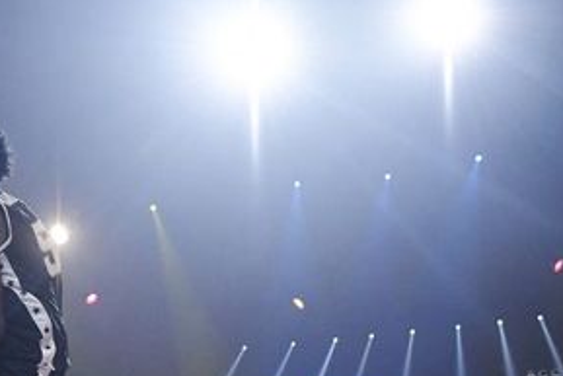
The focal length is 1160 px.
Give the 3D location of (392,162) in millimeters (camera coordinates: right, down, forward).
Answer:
(1253, -283, 13596)

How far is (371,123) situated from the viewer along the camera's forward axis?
12.9 m

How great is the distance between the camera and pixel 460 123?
42.4 feet

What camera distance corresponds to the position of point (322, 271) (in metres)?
15.5

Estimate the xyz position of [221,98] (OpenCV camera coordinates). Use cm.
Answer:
(-65, -95, 1240)

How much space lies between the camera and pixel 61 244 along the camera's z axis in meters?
14.6

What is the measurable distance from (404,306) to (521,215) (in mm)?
2451

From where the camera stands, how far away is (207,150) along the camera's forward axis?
13.2 m

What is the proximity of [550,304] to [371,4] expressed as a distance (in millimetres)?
6303

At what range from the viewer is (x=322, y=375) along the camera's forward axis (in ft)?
56.4

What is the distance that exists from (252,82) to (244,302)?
467cm

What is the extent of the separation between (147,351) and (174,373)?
23.4 inches

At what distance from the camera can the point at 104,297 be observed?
1568cm

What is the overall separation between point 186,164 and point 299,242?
7.37 feet

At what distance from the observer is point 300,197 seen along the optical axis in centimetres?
1412

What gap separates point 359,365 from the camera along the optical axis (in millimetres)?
17128

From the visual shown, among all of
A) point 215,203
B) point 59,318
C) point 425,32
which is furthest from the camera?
point 215,203

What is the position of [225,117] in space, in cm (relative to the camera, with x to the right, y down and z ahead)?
(-62, -76, 1269)

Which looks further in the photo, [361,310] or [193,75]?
[361,310]

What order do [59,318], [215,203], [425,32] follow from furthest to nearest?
[215,203]
[425,32]
[59,318]

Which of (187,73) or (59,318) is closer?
(59,318)

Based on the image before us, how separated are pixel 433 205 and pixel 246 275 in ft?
9.00

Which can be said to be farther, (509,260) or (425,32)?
(509,260)
